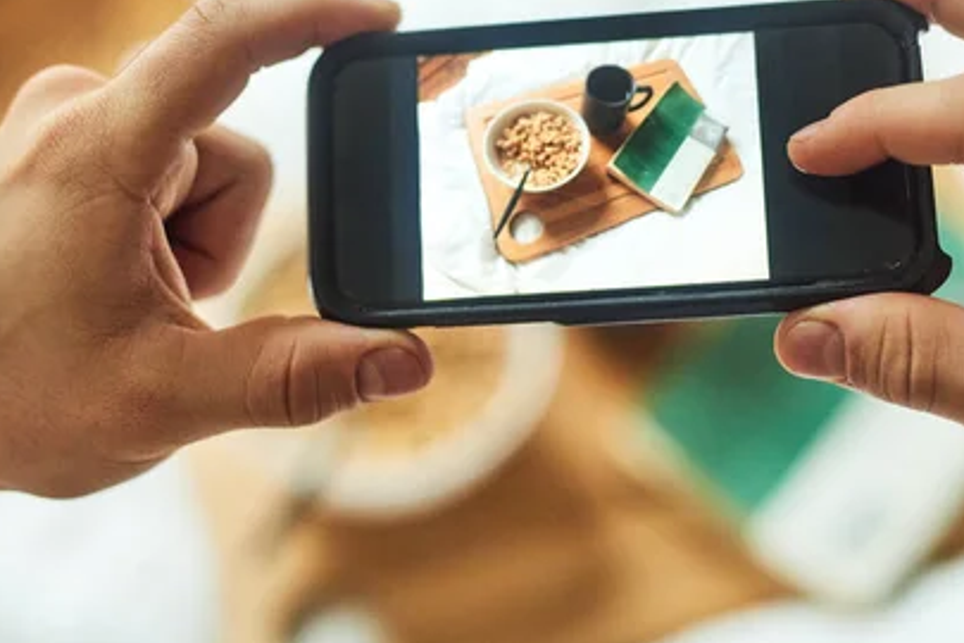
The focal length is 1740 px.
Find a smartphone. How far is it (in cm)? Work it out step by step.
Pixel: (610, 170)
Opposite edges: (310, 184), (924, 170)
Span in the image = sqrt((924 - 310)**2 + (184 - 170)**2) = 614 px
Actual span ~ 14.0 cm
Depth = focal length * actual span / span in the image = 1740 * 14.0 / 614 = 39.7 cm
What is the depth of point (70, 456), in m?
0.402
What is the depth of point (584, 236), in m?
0.393
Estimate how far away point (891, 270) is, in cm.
38.1
